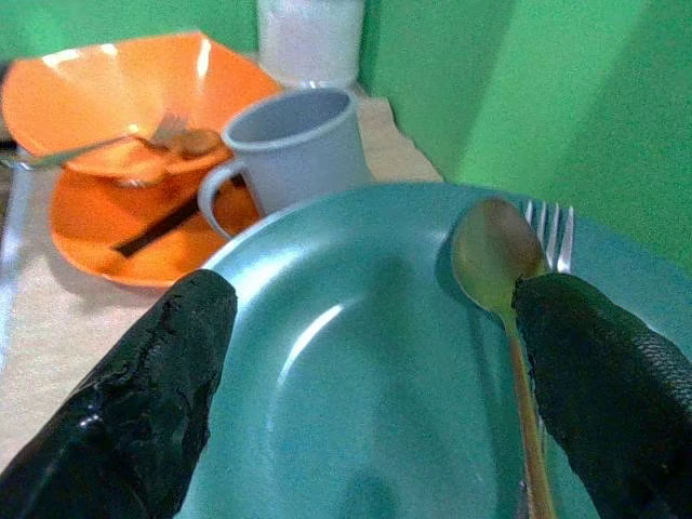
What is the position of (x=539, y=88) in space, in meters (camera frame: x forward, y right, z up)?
(0.213, 0.095, 0.083)

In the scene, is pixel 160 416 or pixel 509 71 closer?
pixel 160 416

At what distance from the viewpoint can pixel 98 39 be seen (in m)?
0.404

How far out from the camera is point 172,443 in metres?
0.066

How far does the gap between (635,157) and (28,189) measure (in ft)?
1.166

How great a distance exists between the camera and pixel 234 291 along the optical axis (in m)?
0.099

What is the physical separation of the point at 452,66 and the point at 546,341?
0.755 ft

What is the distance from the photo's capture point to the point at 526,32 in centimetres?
21.5

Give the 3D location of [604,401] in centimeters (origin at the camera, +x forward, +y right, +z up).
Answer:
(7.0, 4.2, -2.3)

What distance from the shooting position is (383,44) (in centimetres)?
34.4

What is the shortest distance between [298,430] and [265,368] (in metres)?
0.027

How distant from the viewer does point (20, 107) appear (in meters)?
0.284

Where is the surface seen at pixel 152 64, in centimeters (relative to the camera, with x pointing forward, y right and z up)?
(32.5, -14.4, 14.4)

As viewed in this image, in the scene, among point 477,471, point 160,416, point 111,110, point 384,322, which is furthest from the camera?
point 111,110

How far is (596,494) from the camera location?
2.86 inches

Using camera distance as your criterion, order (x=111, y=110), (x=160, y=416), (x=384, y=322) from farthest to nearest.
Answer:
(x=111, y=110)
(x=384, y=322)
(x=160, y=416)

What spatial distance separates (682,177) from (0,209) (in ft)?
1.241

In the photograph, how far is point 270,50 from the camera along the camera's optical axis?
36.6cm

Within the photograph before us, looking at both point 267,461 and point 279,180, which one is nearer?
point 267,461

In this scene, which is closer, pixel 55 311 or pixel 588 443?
pixel 588 443

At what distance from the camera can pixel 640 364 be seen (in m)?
0.066

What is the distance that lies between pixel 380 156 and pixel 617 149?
0.630 ft

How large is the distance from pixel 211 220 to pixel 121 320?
7.2 cm
